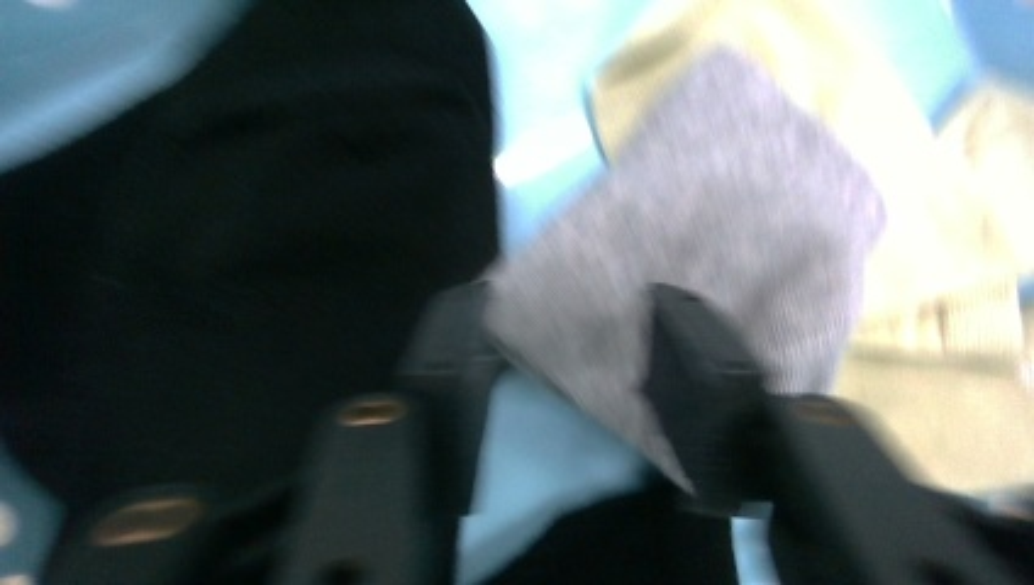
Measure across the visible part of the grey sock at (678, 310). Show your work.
True span ~ 6.7 cm
Endpoints: (586, 408), (839, 141)
Span in pixels = sqrt((839 - 586)**2 + (408 - 141)**2) = 368 px
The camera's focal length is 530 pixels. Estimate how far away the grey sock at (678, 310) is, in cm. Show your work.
Distance from the camera = focal length * true span / span in pixels = 530 * 6.7 / 368 = 9.6 cm
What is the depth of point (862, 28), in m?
0.155
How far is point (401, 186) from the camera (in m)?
0.113
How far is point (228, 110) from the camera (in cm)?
10.5
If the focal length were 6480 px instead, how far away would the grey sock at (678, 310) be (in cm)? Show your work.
Distance from the camera = focal length * true span / span in pixels = 6480 * 6.7 / 368 = 118.0 cm
